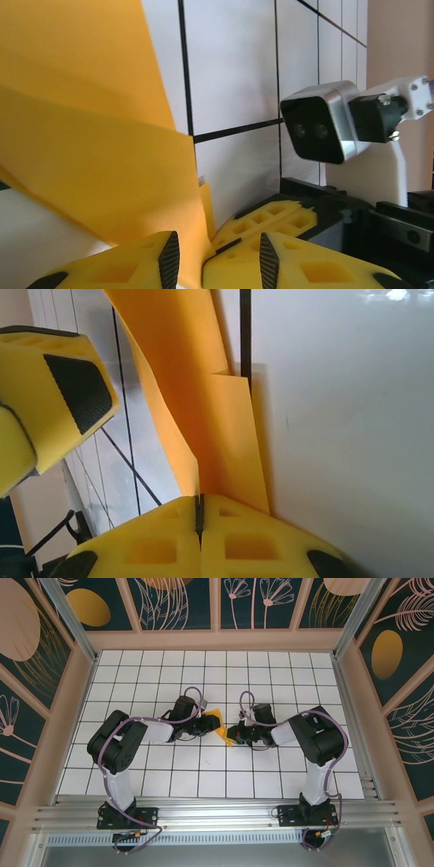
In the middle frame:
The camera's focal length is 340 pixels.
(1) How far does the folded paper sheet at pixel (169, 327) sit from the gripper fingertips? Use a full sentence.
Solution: The Euclidean distance from the gripper fingertips to the folded paper sheet at pixel (169, 327) is 0.052 m.
